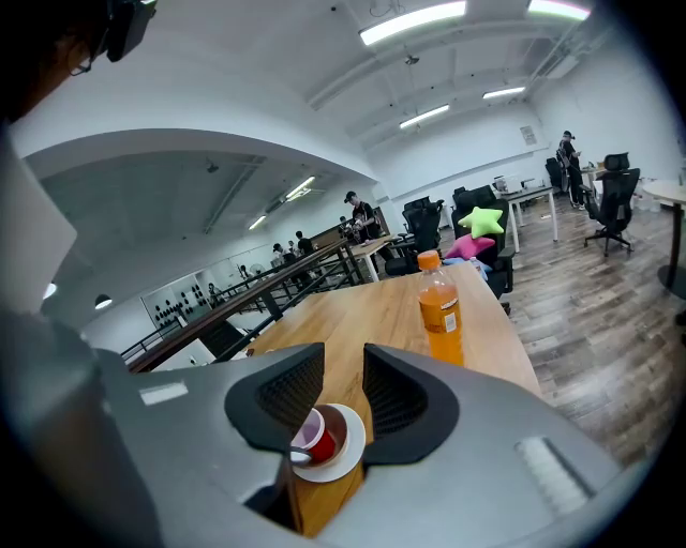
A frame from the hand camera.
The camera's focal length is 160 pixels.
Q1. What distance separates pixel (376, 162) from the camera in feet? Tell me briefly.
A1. Approximately 15.5 feet.

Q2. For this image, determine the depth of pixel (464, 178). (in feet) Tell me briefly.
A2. 12.7 feet.

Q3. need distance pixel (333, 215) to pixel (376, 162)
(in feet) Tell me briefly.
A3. approx 8.0 feet

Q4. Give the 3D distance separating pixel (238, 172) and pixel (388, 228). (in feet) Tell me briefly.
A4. Around 15.5 feet, point to point.

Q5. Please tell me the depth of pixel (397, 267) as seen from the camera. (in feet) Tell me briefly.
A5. About 6.2 feet from the camera.

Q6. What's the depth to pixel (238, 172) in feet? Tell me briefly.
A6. Somewhere near 10.8 feet.

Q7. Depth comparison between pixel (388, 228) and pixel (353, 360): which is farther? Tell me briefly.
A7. Farther: pixel (388, 228)

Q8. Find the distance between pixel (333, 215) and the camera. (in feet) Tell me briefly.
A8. It's about 19.8 feet away.

